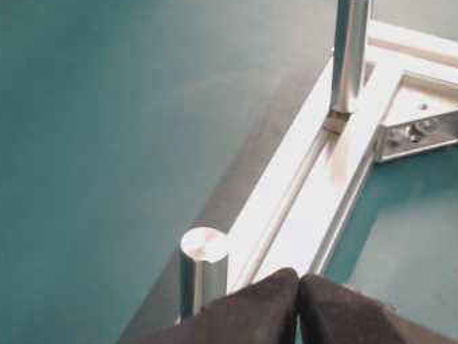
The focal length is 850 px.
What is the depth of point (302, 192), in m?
0.308
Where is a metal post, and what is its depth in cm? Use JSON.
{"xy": [203, 251], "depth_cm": 20.1}
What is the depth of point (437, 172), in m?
0.360
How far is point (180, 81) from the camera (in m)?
0.393
